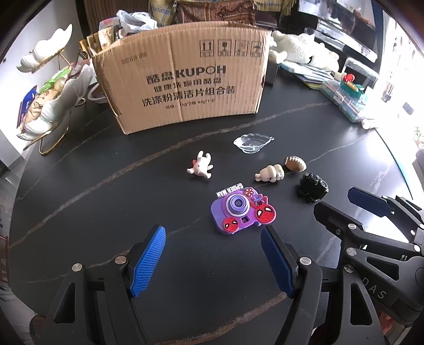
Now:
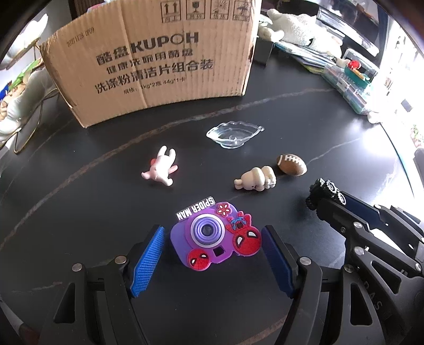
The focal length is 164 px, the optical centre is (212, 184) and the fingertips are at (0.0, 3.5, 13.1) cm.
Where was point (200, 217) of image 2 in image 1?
[234, 195]
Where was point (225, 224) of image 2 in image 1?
[249, 201]
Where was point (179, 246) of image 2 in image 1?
[217, 215]
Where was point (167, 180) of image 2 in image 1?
[207, 174]
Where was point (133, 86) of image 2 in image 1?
[173, 103]
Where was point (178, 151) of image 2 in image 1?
[212, 154]
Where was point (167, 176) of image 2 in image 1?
[206, 171]
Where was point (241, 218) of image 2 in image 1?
[260, 198]
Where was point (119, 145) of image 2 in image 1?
[162, 150]
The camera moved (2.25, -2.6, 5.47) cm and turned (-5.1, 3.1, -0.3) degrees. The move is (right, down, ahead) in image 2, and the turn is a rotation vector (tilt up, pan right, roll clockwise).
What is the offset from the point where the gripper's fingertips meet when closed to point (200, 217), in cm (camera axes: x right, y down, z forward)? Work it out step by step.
In image 1: (234, 195)
Lens distortion: small
With the camera's turn undone = (234, 195) rotated by (5.1, -3.1, 0.3) degrees = (225, 180)
Parallax in y = 180 − 217 = -37 px
Pixels from centre = 180 − 184 = -4 px
Depth = (focal length × move down − pixels from centre × move ahead) / parallax = (164 × (-2.6) − (-4) × 5.47) / (-37) = (-426.4 − (-21.88)) / (-37) = -404.52 / (-37) = 10.9 cm
Right of the camera = (x − centre x) × depth / focal length = (200 − 212) × 10.9 / 164 = -0.8 cm
Down from the camera = (y − centre y) × depth / focal length = (217 − 184) × 10.9 / 164 = 2.2 cm
Offset = (right, down, depth) − fingertips = (-0.8, 2.2, 10.9) − (0.0, 3.5, 13.1) = (-0.8, -1.3, -2.2) cm
Would the fingertips close on that exact spot? maybe
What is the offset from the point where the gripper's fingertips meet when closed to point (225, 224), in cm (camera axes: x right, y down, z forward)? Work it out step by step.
In image 1: (249, 201)
Lens distortion: small
With the camera's turn undone = (249, 201) rotated by (5.1, -3.1, 0.3) degrees = (240, 186)
Parallax in y = 186 − 224 = -38 px
Pixels from centre = 186 − 184 = 2 px
Depth = (focal length × move down − pixels from centre × move ahead) / parallax = (164 × (-2.6) − 2 × 5.47) / (-38) = (-426.4 − 10.94) / (-38) = -437.34 / (-38) = 11.5 cm
Right of the camera = (x − centre x) × depth / focal length = (225 − 212) × 11.5 / 164 = 0.9 cm
Down from the camera = (y − centre y) × depth / focal length = (224 − 184) × 11.5 / 164 = 2.8 cm
Offset = (right, down, depth) − fingertips = (0.9, 2.8, 11.5) − (0.0, 3.5, 13.1) = (0.9, -0.7, -1.6) cm
Would the fingertips close on that exact spot? maybe
